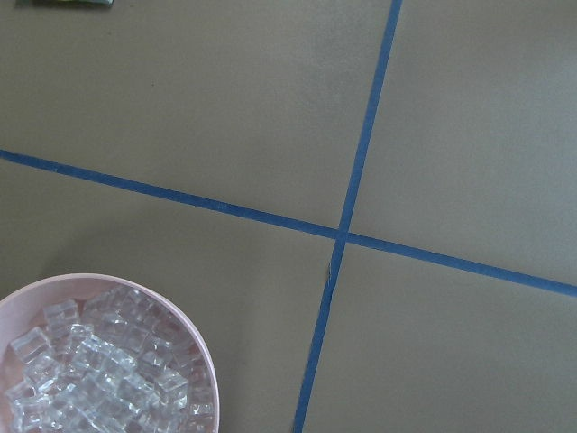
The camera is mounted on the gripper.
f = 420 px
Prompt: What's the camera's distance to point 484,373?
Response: Its depth is about 39.7 cm.

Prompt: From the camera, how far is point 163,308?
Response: It's 34.8 cm away.

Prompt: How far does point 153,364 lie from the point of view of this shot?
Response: That's 34.2 cm.

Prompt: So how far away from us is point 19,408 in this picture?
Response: I'd estimate 33.5 cm.

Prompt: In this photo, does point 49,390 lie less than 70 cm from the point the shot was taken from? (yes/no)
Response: yes

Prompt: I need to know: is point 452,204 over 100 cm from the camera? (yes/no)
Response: no

